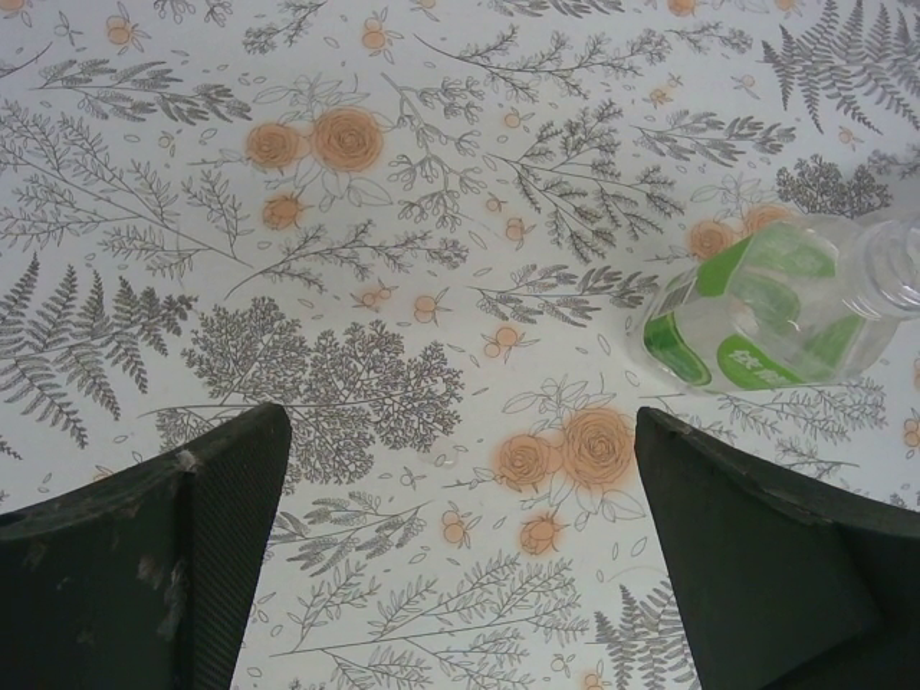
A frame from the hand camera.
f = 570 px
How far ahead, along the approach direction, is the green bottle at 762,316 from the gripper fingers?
about 66mm
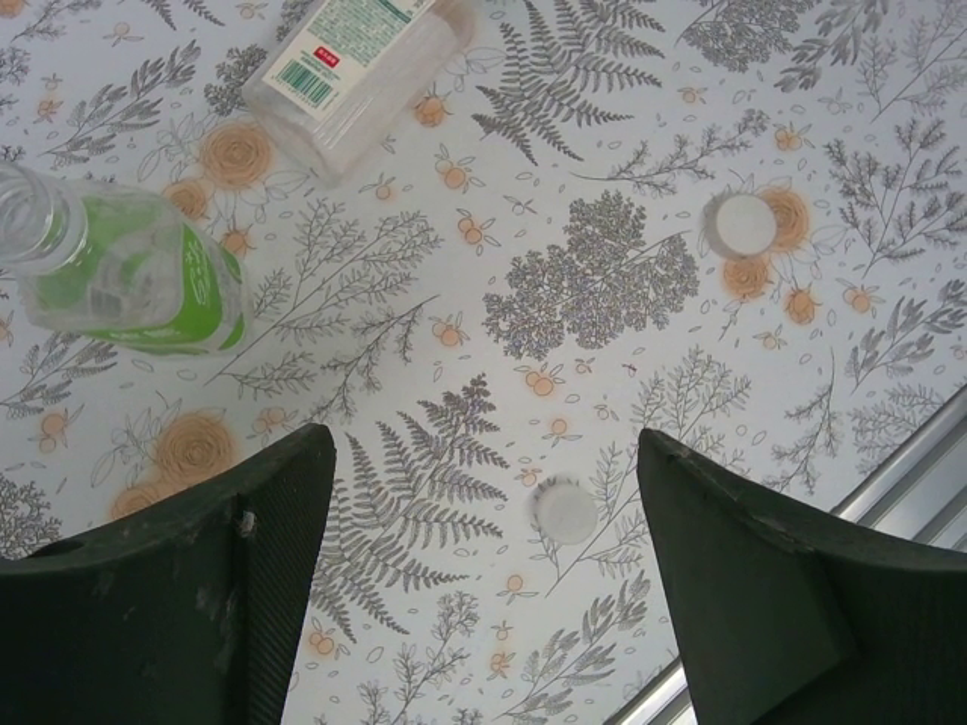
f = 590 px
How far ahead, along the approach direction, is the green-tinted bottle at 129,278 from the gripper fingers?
about 82mm
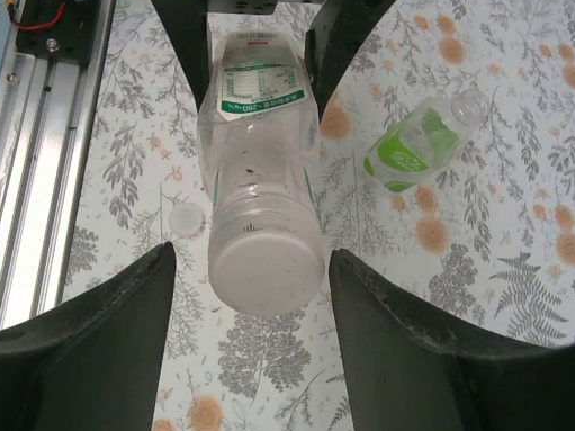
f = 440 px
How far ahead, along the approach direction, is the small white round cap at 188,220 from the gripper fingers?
about 186mm
